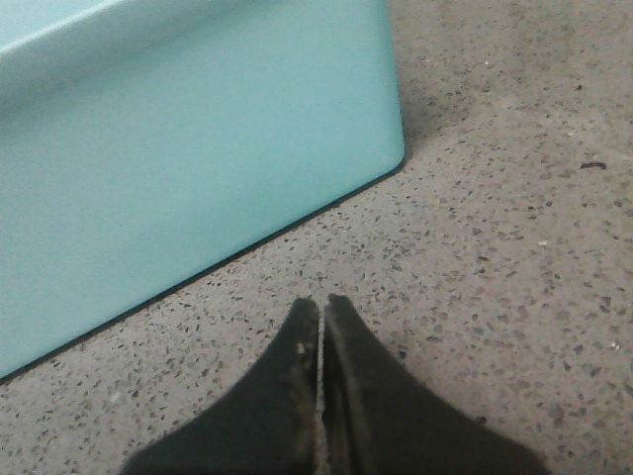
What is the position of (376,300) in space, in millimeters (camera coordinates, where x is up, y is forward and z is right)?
(-28, 165, 20)

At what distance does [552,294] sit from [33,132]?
0.159 m

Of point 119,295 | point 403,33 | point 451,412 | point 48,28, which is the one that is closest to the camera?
point 451,412

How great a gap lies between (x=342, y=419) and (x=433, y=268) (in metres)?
0.101

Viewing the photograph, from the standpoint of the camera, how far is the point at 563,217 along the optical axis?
6.62 inches

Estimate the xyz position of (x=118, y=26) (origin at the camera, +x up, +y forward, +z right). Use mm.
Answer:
(52, 135, -55)

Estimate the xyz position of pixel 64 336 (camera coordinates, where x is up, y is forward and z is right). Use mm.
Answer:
(-44, 183, -94)

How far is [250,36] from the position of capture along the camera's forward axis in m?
0.151

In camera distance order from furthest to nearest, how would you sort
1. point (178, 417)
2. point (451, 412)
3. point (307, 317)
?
point (178, 417) → point (307, 317) → point (451, 412)

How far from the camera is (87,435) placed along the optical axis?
158 millimetres

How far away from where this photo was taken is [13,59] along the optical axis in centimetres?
12.9

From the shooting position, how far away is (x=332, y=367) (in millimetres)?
92

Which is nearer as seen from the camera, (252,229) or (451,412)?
(451,412)

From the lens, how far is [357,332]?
0.093 metres

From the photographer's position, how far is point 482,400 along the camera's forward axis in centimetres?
13.0

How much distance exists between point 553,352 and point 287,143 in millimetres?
108

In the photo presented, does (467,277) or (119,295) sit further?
(119,295)

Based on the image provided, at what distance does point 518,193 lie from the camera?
0.598ft

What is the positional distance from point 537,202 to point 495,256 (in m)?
0.030

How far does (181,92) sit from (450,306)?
0.352 ft

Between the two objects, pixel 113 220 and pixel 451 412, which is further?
pixel 113 220

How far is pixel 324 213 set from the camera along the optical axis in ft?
0.673

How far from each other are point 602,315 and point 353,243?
84mm
